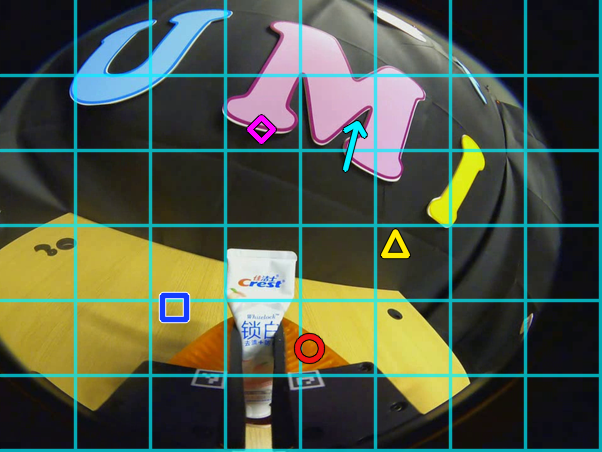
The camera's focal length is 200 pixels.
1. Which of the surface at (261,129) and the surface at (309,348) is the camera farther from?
the surface at (261,129)
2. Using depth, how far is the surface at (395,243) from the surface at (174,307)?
50.3 centimeters
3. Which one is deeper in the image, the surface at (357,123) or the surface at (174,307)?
the surface at (357,123)
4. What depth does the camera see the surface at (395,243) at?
47.4 centimeters
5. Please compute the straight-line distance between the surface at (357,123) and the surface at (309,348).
36.6 centimeters
